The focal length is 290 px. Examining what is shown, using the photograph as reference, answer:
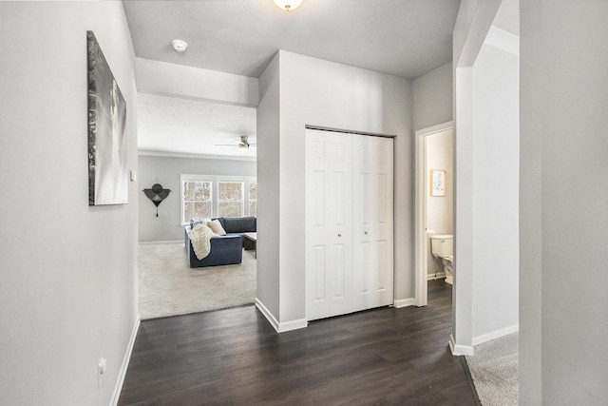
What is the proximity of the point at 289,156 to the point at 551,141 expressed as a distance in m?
2.27

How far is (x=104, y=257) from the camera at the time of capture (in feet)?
5.38

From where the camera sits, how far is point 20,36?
78 centimetres

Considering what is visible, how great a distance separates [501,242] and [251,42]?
9.68 feet

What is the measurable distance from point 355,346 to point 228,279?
109 inches

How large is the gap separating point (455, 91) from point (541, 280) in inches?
77.2

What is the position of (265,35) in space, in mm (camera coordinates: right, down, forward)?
(-348, -1511, 2646)

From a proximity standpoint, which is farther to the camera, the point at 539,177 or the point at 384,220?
the point at 384,220

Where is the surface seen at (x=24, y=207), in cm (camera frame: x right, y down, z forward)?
(-76, 1, 79)

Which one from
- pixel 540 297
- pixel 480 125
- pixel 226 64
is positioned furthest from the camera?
pixel 226 64

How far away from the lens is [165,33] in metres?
2.61

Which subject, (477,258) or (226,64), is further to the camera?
(226,64)

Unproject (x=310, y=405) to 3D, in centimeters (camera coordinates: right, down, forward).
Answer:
(4, 128, 185)

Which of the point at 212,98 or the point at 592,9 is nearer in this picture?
the point at 592,9

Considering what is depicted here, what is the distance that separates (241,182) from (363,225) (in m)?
6.95

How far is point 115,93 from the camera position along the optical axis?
184 cm

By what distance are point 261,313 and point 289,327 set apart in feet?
1.79

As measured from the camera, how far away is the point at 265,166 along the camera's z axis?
10.9 feet

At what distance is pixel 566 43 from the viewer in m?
0.81

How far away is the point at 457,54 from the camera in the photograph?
7.67 ft

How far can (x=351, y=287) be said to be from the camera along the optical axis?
338 centimetres

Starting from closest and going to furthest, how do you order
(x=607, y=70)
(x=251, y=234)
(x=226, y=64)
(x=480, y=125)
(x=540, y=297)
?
(x=607, y=70) → (x=540, y=297) → (x=480, y=125) → (x=226, y=64) → (x=251, y=234)

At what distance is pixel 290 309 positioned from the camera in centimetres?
296
